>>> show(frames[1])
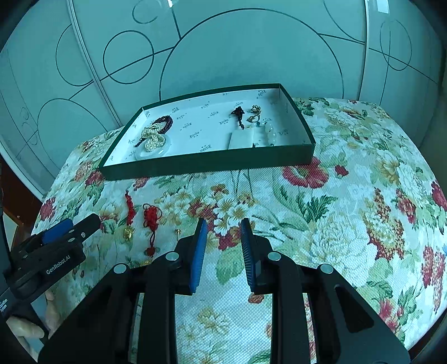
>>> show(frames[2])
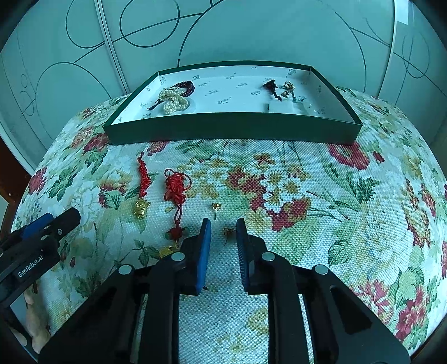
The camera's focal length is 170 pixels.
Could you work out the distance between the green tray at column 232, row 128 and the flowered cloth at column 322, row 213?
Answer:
12.3 cm
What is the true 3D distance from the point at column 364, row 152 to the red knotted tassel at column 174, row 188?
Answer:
22.8 cm
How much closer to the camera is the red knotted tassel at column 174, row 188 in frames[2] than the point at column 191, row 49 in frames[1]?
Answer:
15.0 cm
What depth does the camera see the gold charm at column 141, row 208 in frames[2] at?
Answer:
14.2 cm
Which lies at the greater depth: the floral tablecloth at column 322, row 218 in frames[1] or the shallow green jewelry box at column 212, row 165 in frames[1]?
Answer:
the shallow green jewelry box
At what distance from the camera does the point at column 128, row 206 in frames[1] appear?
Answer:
21.9 cm
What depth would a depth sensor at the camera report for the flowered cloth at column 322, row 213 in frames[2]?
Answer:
12.9 cm
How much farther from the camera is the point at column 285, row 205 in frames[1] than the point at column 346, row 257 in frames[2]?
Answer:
7.8 cm
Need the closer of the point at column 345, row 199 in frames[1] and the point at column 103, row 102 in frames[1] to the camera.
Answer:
the point at column 345, row 199 in frames[1]
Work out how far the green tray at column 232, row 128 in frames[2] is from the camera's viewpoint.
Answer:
17.9 cm
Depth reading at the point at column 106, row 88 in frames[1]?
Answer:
34.5 cm
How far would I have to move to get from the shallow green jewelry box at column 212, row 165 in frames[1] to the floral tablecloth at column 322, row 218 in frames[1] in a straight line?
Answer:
14.7 cm
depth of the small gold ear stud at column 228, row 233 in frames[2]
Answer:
13.0 cm
